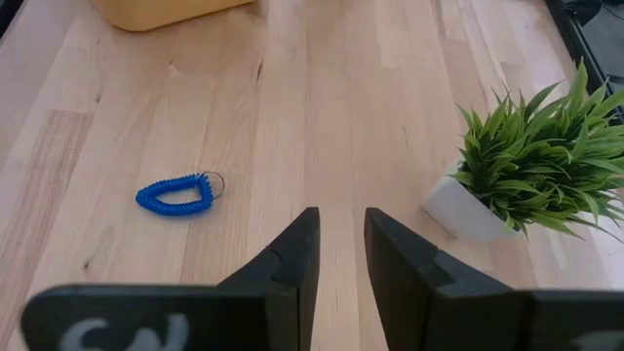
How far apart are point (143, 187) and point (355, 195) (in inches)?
7.21

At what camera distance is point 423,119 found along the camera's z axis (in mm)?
366

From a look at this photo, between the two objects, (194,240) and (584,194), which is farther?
(194,240)

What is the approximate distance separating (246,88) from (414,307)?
29.6 centimetres

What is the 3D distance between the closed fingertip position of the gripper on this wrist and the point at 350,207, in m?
0.19

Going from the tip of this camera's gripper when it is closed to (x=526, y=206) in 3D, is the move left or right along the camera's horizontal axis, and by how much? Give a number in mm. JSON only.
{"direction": "right", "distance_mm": 135}

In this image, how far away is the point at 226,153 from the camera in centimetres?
28.8

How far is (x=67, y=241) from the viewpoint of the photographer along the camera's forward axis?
8.96 inches

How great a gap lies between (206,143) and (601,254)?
0.43 meters

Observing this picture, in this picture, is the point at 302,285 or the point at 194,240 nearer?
the point at 302,285

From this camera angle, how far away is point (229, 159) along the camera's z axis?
11.26 inches

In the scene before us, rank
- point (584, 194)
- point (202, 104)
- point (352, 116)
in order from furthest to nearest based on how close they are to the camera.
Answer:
point (352, 116) → point (202, 104) → point (584, 194)

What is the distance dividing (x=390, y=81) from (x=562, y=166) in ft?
0.73

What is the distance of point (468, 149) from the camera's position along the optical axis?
23.2cm

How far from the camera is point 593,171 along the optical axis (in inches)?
7.47

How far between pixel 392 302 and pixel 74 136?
0.951ft

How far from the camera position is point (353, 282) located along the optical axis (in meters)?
0.27

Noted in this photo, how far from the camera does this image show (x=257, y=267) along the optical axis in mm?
66

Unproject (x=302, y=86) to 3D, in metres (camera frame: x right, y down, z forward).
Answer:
(-0.009, -0.096, 0.343)

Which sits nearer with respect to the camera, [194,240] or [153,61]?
[194,240]

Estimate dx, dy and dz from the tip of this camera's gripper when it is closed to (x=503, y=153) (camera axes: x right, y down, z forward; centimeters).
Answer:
(12.0, -3.3, 10.6)

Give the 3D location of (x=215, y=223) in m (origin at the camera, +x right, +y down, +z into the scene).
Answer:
(-0.078, 0.039, 0.259)

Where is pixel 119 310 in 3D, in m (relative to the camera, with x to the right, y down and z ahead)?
(-0.021, 0.015, 0.035)

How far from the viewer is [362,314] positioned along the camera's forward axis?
25.6 centimetres

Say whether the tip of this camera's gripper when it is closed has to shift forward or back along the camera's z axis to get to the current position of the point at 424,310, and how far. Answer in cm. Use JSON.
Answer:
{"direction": "back", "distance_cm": 4.6}

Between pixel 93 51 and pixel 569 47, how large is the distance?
662 mm

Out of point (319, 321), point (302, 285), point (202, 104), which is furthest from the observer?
point (202, 104)
